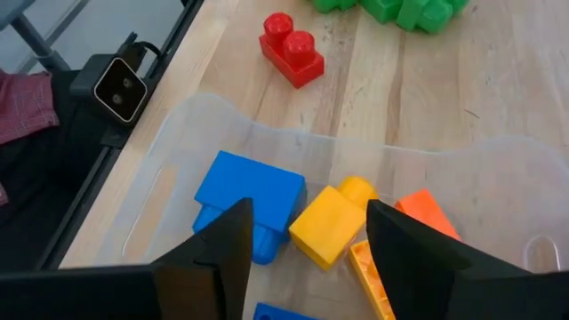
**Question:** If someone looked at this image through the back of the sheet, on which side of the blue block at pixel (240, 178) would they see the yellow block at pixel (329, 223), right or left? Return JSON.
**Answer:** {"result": "left"}

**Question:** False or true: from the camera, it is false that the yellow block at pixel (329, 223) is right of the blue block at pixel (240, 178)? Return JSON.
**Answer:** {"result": "false"}

